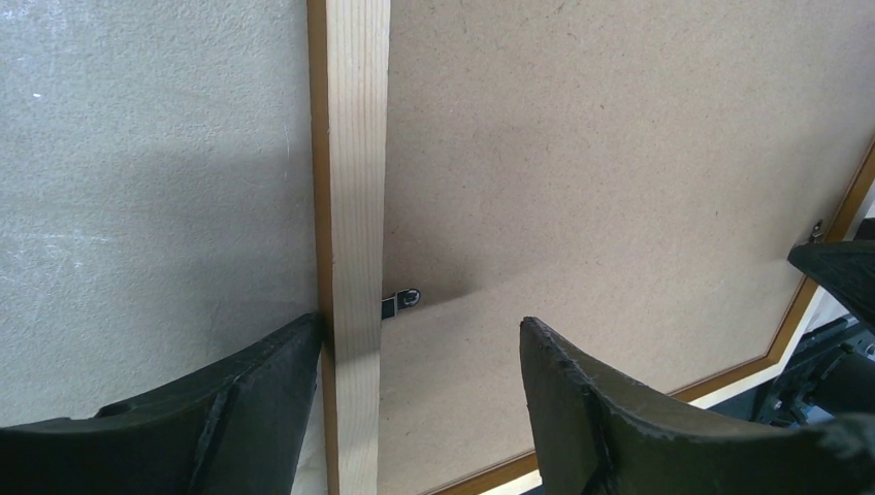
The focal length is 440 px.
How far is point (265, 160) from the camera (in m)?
0.121
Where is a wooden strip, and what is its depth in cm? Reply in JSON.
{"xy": [348, 23], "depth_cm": 10.6}
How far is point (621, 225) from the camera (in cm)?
20.3
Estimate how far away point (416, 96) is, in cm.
13.0
